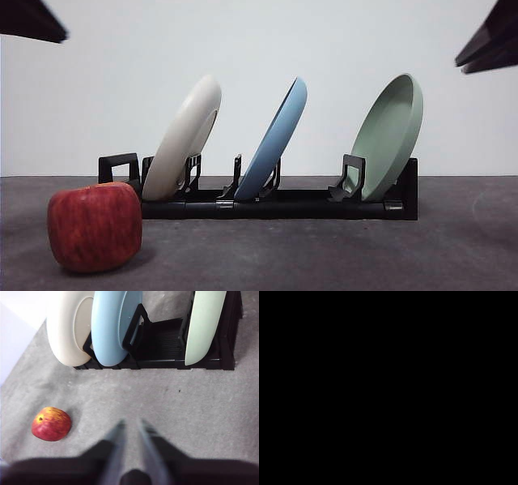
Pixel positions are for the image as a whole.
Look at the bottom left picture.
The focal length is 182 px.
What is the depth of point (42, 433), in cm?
37.2
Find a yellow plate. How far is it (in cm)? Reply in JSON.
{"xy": [65, 327], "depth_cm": 34.5}
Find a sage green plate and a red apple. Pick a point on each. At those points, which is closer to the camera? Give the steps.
Sage green plate: pixel (204, 323), depth ≈ 19.3 cm
Red apple: pixel (51, 423), depth ≈ 37.4 cm
Comparison: 19.3 < 37.4
Closer: sage green plate
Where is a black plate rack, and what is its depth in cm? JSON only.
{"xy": [162, 343], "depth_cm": 38.7}
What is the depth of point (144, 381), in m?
0.37
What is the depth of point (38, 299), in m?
0.84
